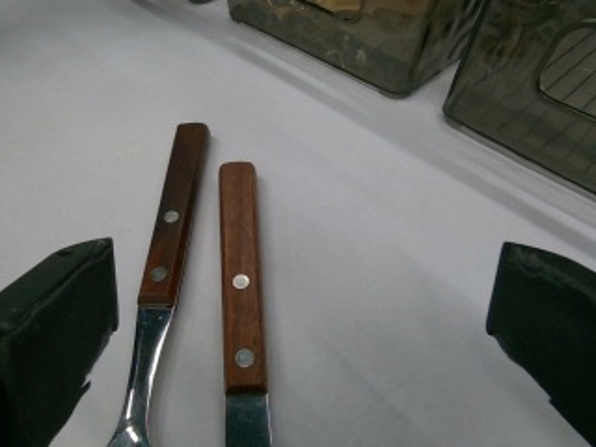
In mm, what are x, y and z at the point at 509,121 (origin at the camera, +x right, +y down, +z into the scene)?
(95, -46, 191)

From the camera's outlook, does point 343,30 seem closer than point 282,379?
No

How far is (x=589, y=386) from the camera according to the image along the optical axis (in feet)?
0.226

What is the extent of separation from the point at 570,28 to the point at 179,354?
18.1cm

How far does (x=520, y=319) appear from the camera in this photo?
0.264ft

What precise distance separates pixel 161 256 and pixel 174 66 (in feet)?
0.497

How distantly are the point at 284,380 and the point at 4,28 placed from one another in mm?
323

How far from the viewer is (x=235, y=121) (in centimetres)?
21.1

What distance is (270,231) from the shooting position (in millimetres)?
166

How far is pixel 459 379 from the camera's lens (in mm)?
131

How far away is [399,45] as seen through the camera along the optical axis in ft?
0.680

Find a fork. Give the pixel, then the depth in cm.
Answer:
(164, 252), 14.7 cm

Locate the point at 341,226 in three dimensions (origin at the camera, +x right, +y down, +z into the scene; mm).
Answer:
(17, 1, 168)

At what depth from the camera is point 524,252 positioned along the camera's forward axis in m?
0.081

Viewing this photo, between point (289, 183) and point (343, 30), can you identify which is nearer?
point (289, 183)

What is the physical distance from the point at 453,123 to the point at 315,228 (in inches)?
3.91

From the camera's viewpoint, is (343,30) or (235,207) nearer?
(235,207)

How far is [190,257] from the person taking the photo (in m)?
0.157
